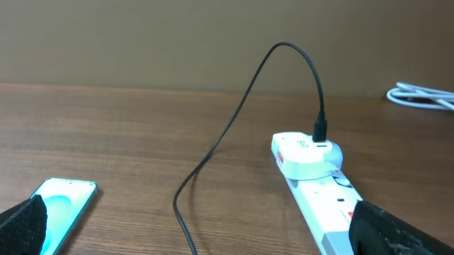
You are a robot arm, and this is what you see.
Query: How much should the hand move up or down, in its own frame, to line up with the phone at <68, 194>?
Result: 17.5 centimeters down
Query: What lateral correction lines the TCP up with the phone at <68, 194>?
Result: 14.9 centimeters to the left
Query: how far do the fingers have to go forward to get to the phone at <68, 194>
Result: 20.7 centimeters
